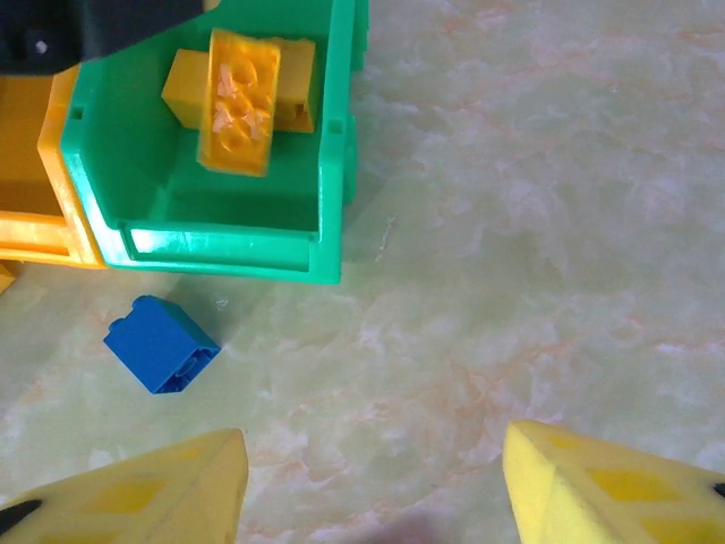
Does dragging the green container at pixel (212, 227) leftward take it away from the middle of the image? Yes.
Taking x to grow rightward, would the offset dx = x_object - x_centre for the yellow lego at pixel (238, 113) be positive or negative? Negative.
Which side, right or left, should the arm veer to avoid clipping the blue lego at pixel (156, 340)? Right.
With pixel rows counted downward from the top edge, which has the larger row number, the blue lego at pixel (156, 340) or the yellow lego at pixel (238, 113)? The blue lego.
